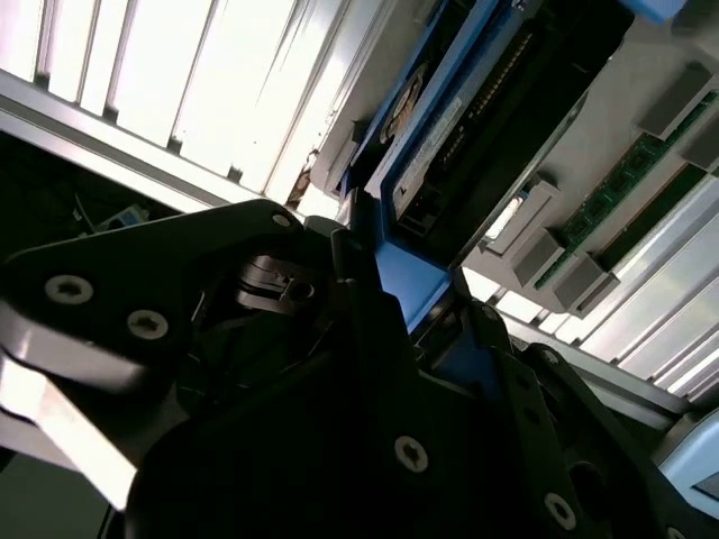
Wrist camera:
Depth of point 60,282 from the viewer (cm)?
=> About 6.7 centimetres.
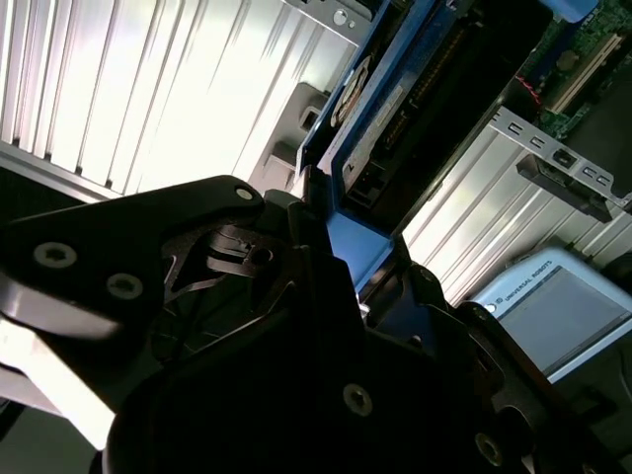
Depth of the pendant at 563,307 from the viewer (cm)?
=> About 56.2 centimetres.
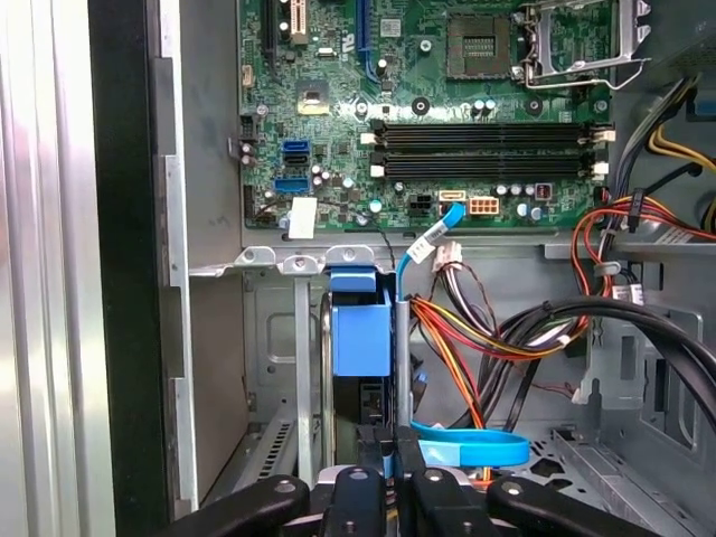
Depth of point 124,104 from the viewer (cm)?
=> About 14.1 centimetres.
